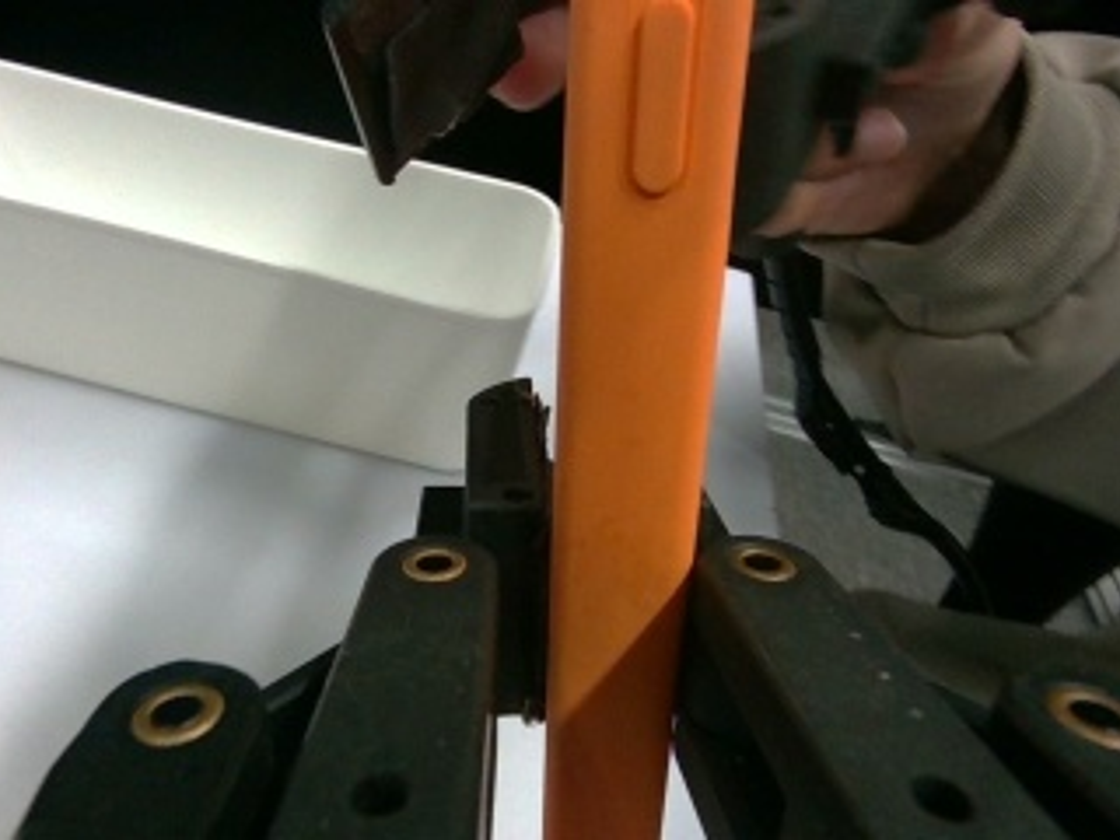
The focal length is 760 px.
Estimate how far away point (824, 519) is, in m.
1.302
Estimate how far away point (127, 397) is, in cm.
33.4
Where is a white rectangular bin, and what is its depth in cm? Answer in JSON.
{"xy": [159, 250], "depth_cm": 26.8}
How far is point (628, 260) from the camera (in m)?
0.066
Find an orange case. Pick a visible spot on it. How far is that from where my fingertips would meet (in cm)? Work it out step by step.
Where the fingertips would meet: pixel (552, 464), depth ≈ 11.2 cm
Orange case: pixel (659, 50), depth ≈ 6.0 cm
Forward = object depth - fingertip depth = 6.0 - 11.2 = -5.2 cm
Right of the fingertips ≈ 0.4 cm
Down from the fingertips ≈ -3.6 cm
Total distance = sqrt(forward^2 + right^2 + down^2) = sqrt((-5.2)^2 + 0.4^2 + (-3.6)^2) = 6.3 cm
